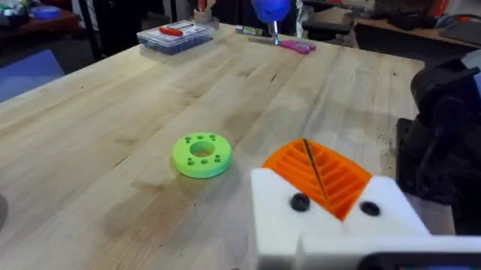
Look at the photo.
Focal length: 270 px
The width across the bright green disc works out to 8.7 cm.
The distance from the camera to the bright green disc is 43.6 cm.
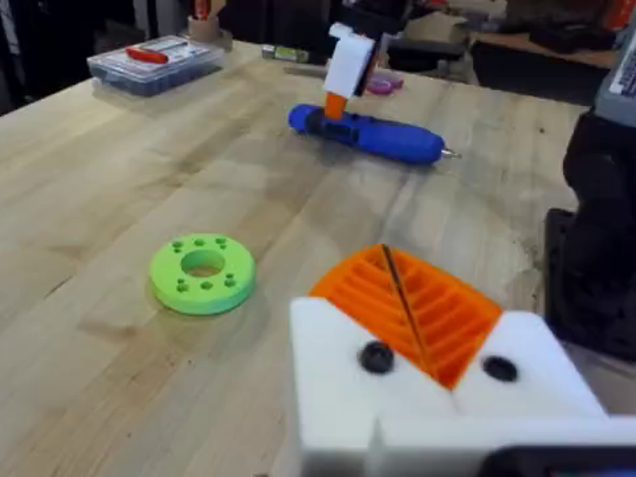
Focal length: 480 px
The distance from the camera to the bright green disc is 43.5 cm.
